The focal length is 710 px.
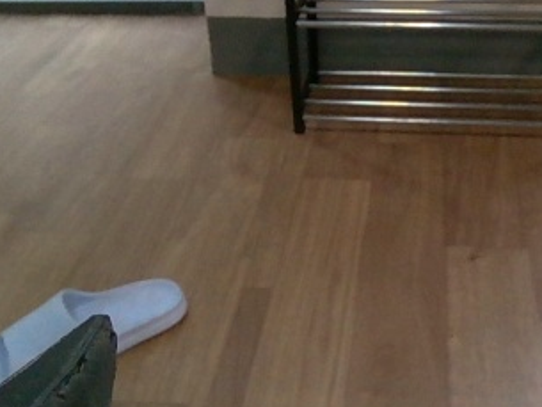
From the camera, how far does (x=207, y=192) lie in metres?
1.07

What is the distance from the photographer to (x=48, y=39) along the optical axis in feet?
5.38

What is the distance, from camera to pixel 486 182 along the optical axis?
3.432 ft

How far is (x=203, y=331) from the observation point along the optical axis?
837 millimetres

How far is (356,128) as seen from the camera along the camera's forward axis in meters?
1.21

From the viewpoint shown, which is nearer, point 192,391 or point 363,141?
point 192,391

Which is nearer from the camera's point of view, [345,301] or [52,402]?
[52,402]

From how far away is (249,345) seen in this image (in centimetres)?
81.3

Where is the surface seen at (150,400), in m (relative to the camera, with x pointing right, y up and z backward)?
(-0.125, -0.206, -0.765)

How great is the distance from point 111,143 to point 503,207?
2.137 ft

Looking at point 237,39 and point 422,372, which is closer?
point 422,372

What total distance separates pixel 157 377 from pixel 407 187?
46.7 centimetres

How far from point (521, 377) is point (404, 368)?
12.6 cm

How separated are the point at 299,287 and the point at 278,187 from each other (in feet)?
0.74

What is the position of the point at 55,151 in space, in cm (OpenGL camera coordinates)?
(-35.1, 8.6, -120.9)

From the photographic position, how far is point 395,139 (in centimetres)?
117.1

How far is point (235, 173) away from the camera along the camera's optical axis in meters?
1.11
